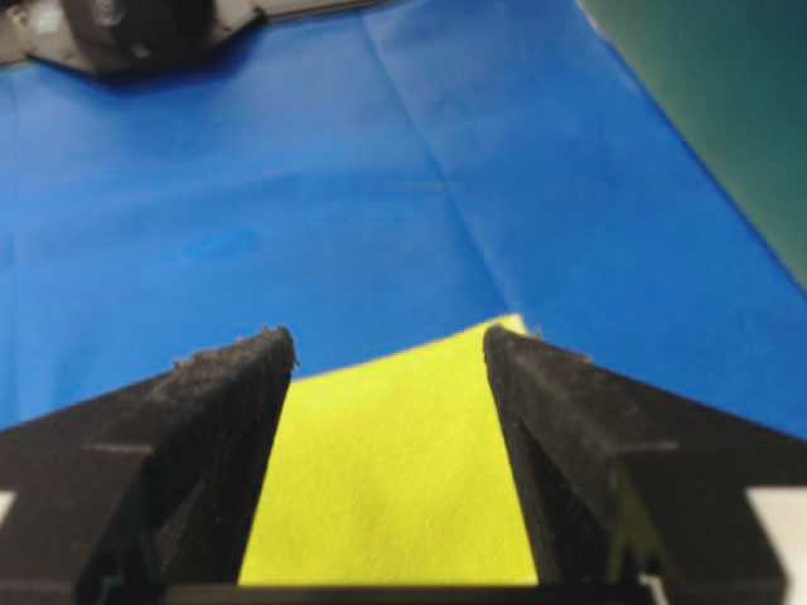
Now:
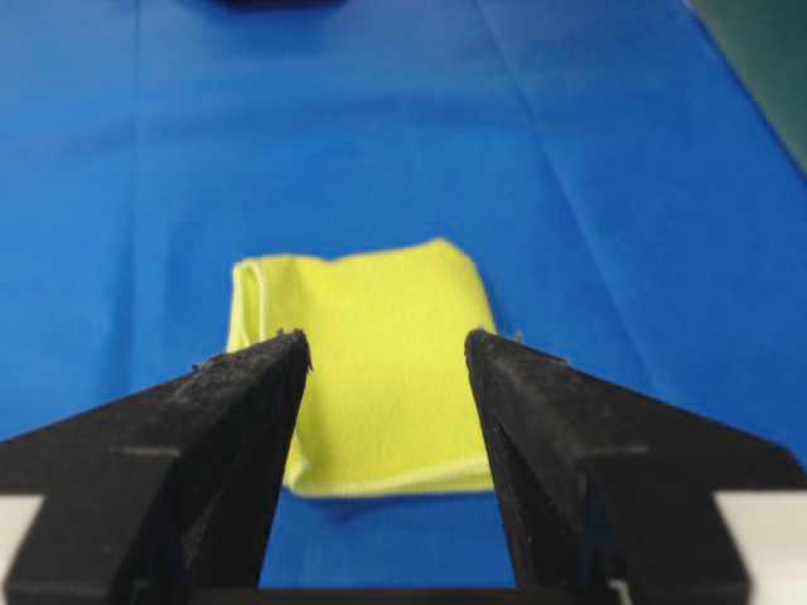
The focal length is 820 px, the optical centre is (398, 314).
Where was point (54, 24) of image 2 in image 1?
out of view
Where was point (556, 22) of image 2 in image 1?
[462, 65]
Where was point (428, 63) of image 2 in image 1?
[328, 127]
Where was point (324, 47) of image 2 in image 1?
[217, 121]
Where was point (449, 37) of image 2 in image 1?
[350, 95]
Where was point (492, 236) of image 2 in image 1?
[407, 319]
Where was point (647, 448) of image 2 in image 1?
on the gripper
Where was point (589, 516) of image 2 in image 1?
on the gripper
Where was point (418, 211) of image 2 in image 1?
[325, 299]
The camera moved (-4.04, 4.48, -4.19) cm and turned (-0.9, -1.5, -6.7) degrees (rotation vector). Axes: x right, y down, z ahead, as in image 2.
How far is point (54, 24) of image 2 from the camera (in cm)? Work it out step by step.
Match in image 1: out of view, so can't triangulate
Depth ≈ 64.8 cm
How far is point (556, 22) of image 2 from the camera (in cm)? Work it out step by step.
Match in image 1: (462, 65)
Lens distortion: small
With the camera's turn undone = (462, 65) rotated by (0.9, 1.5, 6.7) degrees = (514, 61)
Shift in x = 514 − 556 = -42 px
Pixels from centre = 514 − 398 = 116 px
Depth = (focal length × move right − pixels from centre × move ahead) / shift = (820 × (-4.04) − 116 × (-4.19)) / (-42) = (-3312.8 − (-486.04)) / (-42) = -2826.76 / (-42) = 67.3 cm
